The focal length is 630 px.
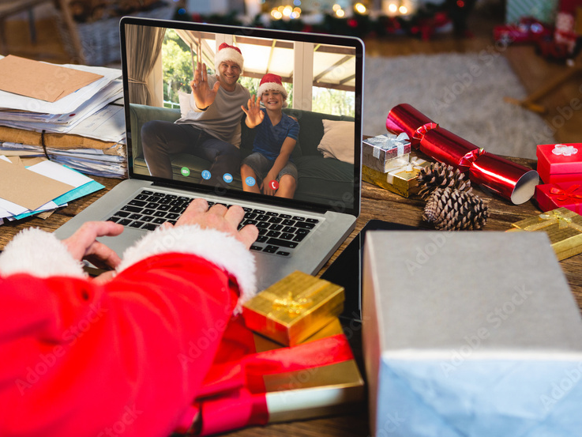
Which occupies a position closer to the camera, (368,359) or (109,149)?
(368,359)

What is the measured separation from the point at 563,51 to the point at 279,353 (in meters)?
3.40

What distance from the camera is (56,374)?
51cm

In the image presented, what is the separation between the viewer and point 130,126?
1.04 meters

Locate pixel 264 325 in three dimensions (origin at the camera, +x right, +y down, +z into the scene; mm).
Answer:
(-30, 121, 708)

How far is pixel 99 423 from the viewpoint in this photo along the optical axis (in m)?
0.52

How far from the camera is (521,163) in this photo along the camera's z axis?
1138 millimetres

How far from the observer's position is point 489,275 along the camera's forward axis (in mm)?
601

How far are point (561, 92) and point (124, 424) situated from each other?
3.20 metres

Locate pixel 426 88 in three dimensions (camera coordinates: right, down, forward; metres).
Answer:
(0.70, -0.67, 3.31)

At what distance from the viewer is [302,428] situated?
25.1 inches

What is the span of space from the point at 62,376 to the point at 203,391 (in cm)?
16

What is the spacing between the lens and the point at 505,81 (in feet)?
11.0

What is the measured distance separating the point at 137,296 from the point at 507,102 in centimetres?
288

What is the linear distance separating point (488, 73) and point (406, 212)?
108 inches

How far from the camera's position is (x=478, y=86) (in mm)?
3334

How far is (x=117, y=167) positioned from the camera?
1090 mm

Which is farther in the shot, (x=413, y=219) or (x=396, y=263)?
(x=413, y=219)

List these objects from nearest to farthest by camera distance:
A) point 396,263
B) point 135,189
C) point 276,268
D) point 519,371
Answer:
point 519,371
point 396,263
point 276,268
point 135,189

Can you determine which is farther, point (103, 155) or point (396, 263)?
point (103, 155)

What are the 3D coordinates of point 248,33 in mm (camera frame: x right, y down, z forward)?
(-63, -272, 926)

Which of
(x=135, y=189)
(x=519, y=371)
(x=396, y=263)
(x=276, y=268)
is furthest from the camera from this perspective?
(x=135, y=189)

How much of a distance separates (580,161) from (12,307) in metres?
0.87
